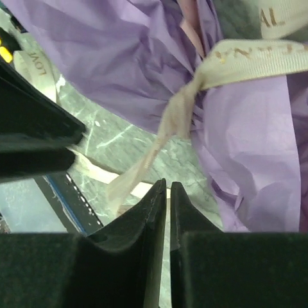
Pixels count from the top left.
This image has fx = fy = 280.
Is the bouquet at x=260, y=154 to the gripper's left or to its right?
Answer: right
